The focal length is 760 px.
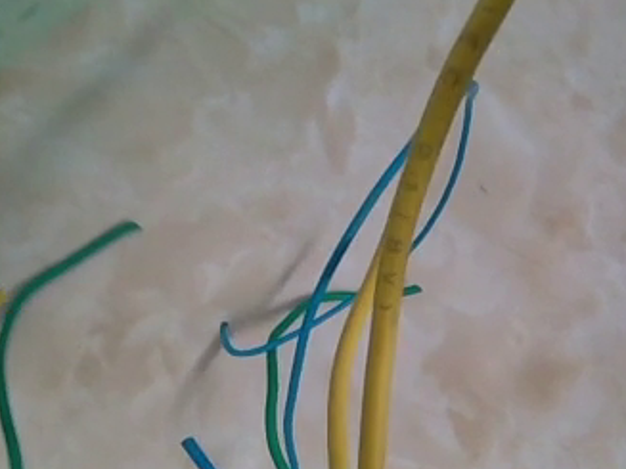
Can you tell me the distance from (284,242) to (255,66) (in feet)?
0.217

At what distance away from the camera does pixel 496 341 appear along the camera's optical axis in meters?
0.272

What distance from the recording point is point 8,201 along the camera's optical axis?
219 mm

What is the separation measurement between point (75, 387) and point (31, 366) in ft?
0.042

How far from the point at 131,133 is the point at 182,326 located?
0.064m

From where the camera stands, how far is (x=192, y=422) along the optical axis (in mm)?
217

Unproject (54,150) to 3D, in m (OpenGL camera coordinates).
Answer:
(-0.076, 0.025, -0.230)

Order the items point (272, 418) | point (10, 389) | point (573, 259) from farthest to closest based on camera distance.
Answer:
1. point (573, 259)
2. point (272, 418)
3. point (10, 389)

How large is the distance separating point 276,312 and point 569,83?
18.8cm

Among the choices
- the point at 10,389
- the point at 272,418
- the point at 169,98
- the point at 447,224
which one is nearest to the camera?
the point at 10,389

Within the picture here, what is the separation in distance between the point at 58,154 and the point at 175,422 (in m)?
0.087

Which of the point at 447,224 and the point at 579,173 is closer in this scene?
the point at 447,224

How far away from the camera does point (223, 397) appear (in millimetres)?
224

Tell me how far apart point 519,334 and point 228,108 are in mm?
134

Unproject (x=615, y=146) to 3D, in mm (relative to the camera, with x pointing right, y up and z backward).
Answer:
(138, 40, -339)

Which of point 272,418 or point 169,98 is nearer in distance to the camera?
point 272,418

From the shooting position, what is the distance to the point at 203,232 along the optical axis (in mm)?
240

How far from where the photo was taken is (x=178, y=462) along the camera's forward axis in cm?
21.1

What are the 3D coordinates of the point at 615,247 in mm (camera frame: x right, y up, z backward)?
(130, -6, -316)

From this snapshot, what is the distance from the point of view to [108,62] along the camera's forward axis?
24.8 centimetres

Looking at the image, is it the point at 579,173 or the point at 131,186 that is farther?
the point at 579,173

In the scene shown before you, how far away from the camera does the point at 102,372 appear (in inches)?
8.36

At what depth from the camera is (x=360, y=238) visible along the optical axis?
0.866 ft
